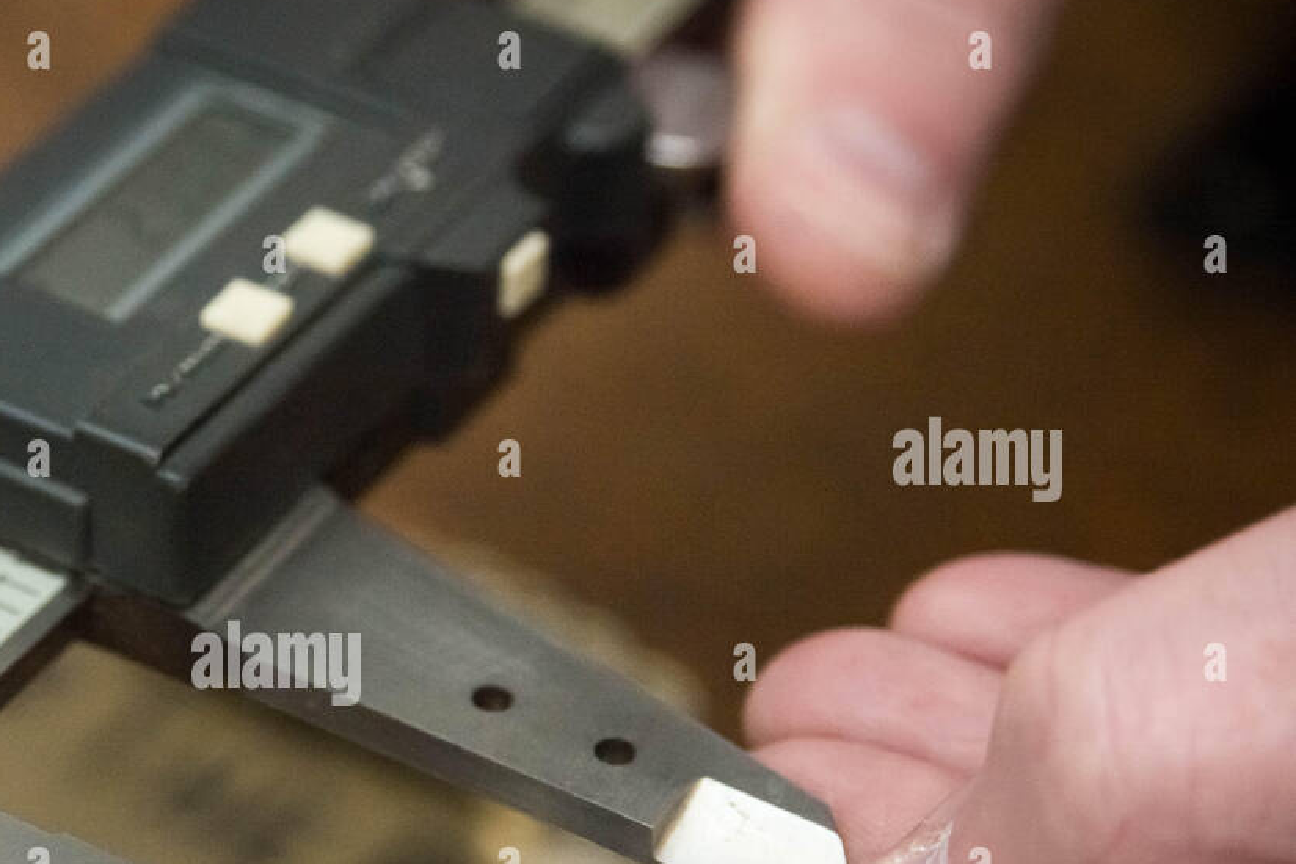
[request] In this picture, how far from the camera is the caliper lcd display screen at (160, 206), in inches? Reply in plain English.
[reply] Looking through the camera, the caliper lcd display screen at (160, 206) is about 12.2 in away.
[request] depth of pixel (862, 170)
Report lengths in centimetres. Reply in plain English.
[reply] From where the picture was taken, pixel (862, 170) is about 34.3 cm away.
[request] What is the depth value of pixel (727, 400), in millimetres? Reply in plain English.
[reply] Pixel (727, 400) sits 400 mm from the camera.
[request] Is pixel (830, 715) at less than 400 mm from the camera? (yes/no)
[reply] yes
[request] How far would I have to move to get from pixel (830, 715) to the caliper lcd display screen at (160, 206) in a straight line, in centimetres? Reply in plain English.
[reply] The direct distance between pixel (830, 715) and the caliper lcd display screen at (160, 206) works out to 6.8 cm.
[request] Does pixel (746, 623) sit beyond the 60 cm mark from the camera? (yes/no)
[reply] no
